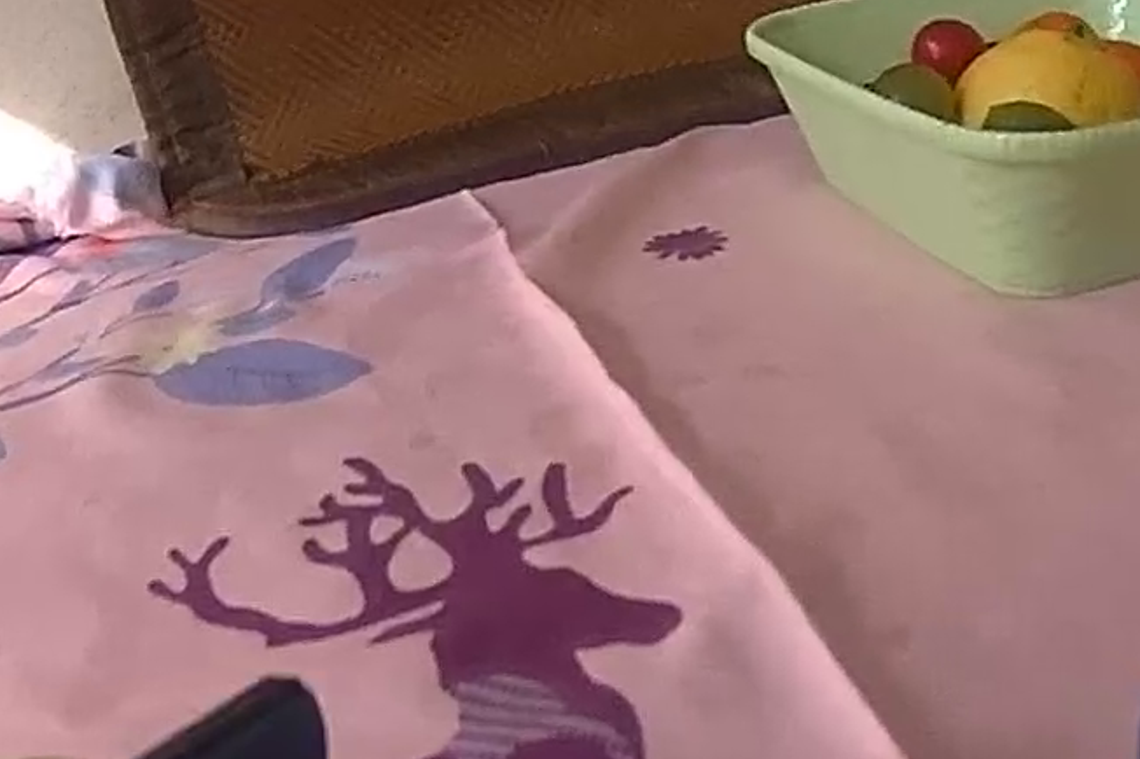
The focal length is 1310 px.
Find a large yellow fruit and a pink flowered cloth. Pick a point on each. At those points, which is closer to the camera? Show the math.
Large yellow fruit: at (1065, 72), depth ≈ 35.2 cm
Pink flowered cloth: at (735, 586), depth ≈ 25.5 cm
Depths: 25.5 < 35.2
Closer to the camera: pink flowered cloth
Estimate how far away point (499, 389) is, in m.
0.336
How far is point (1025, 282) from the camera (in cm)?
35.3
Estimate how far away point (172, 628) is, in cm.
26.1
